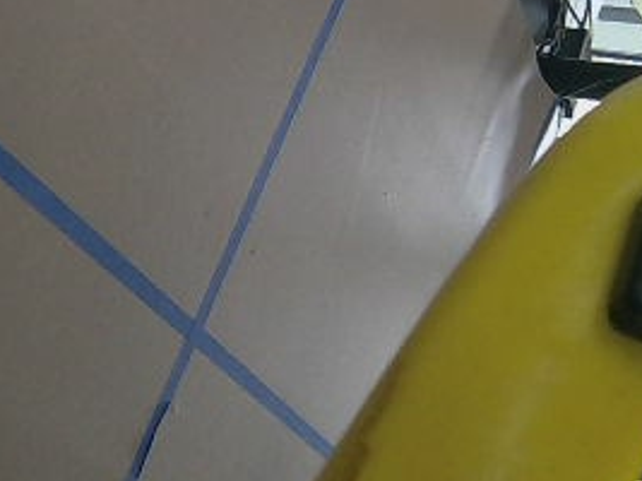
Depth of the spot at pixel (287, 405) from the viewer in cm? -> 67.2
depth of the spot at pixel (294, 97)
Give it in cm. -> 60.3
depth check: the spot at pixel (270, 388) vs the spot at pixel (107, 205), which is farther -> spot at pixel (270, 388)
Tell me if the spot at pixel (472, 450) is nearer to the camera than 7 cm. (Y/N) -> N
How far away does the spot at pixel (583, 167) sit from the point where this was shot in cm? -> 15.6
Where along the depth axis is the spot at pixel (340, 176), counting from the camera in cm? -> 67.1
